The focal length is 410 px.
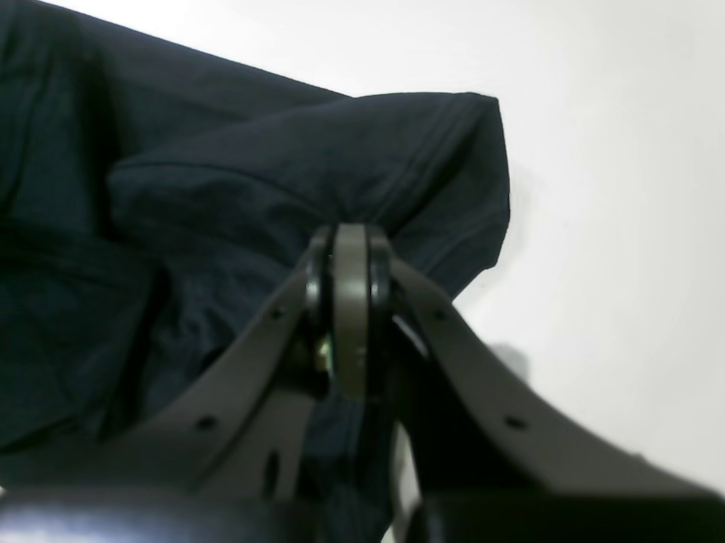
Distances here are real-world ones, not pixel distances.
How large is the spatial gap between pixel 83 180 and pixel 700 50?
333 mm

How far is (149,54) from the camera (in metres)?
0.232

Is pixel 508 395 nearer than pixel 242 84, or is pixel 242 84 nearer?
pixel 508 395

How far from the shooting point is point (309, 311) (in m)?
0.091

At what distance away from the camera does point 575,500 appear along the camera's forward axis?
3.7 cm

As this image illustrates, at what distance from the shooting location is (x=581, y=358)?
0.209 meters

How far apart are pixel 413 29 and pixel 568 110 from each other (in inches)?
3.70

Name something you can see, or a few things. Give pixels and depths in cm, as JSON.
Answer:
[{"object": "T-shirt", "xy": [295, 158], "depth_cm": 17.9}]

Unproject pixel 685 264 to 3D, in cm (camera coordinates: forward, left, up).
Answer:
(21.0, -16.2, 0.4)

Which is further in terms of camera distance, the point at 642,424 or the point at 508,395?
the point at 642,424

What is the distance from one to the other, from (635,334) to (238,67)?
253 millimetres

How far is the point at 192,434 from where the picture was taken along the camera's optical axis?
54 millimetres

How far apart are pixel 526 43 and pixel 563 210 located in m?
0.093

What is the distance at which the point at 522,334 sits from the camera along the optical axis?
21.1cm

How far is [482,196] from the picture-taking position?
0.184 meters

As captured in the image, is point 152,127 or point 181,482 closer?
point 181,482

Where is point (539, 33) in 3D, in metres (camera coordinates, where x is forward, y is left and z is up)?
(0.222, -0.094, 0.127)

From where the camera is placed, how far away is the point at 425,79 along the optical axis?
8.80 inches
